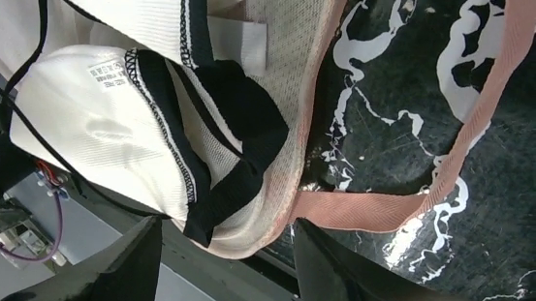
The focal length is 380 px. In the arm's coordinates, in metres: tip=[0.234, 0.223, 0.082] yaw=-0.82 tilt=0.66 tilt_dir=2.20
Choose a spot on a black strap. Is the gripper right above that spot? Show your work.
Black strap: pixel (246, 106)
Spot straight below the gripper: (296, 149)
Gap right in the image ≈ -0.012 m
Gap up in the image ≈ 0.034 m
Image right, in the arm's axes = (cos(yaw), sin(yaw)) = (cos(-0.82), sin(-0.82)) = (0.682, -0.731)
Image up, in the arm's axes = (-sin(yaw), cos(yaw)) = (0.731, 0.682)
Move = gap right · image right + gap up · image up = -0.012 · (0.682, -0.731) + 0.034 · (0.731, 0.682) = (0.017, 0.032) m
Goal = tip + move = (0.234, 0.223) + (0.017, 0.032) = (0.251, 0.255) m
Distance to move = √(0.017² + 0.032²) = 0.036 m
Lined up (within 0.02 m)? 0.036 ≥ 0.02, so no
